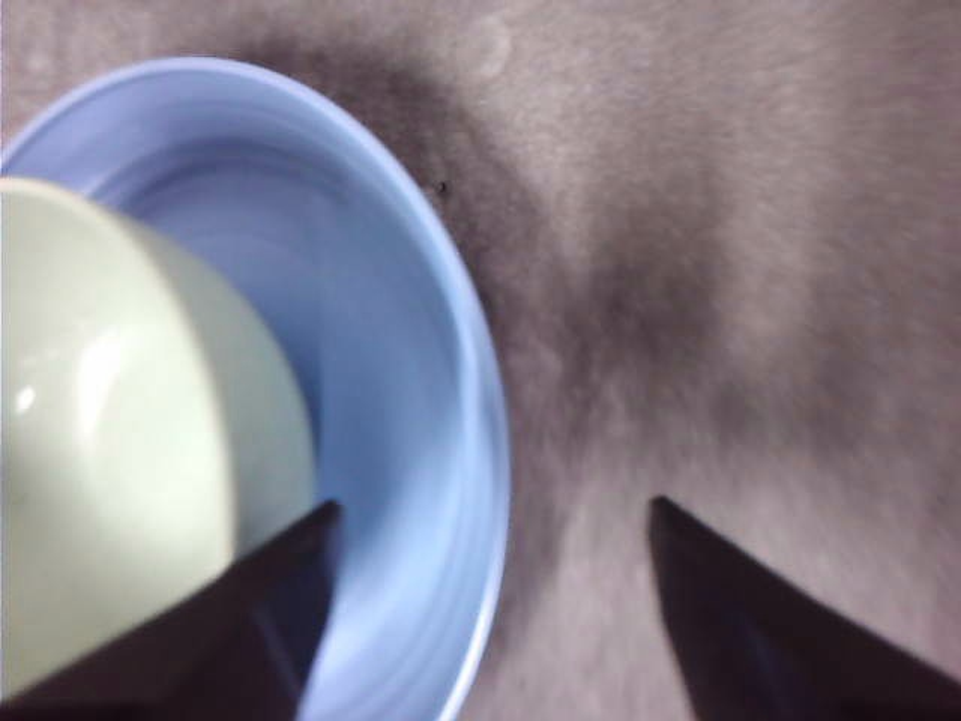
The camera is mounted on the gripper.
**Question:** Of left or right, which half of the picture lacks the part of the bowl at pixel (158, 449)?
A) right
B) left
**Answer:** A)

**Question:** To spot the bowl at pixel (158, 449) near the end of an edge-to-edge sweep of the photo, should the sweep begin at the right or left edge?
A) right
B) left
**Answer:** A)

